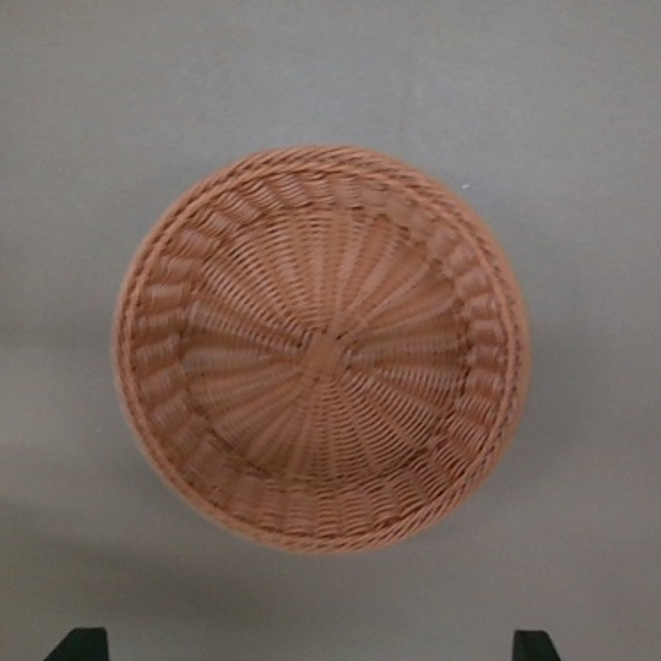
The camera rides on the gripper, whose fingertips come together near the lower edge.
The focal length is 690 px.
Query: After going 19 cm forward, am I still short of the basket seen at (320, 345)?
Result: Yes.
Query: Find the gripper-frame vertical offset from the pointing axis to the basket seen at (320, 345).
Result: Up 4.9 cm.
